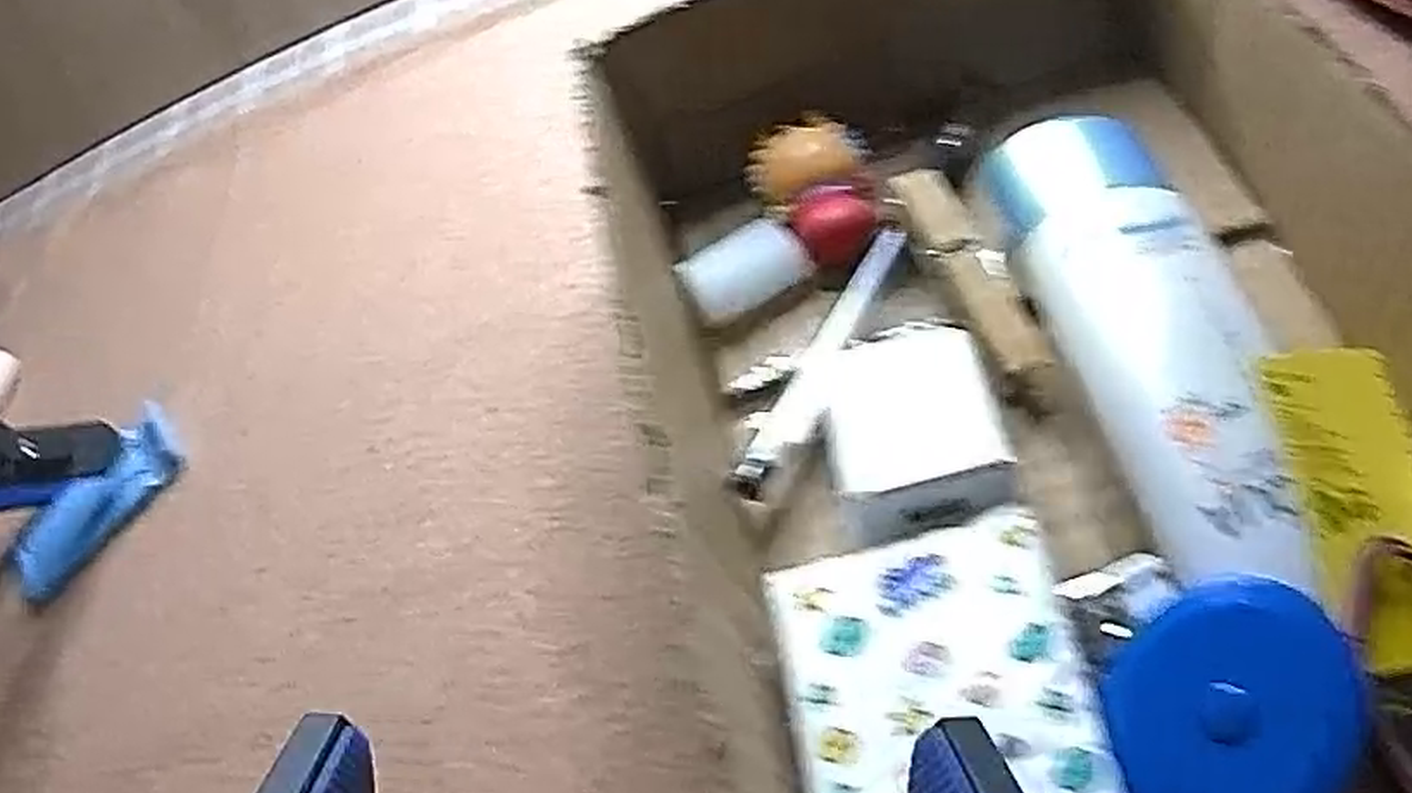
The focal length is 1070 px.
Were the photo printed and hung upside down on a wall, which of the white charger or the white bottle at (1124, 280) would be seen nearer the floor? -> the white bottle
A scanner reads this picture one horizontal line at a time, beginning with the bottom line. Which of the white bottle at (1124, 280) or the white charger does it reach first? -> the white charger
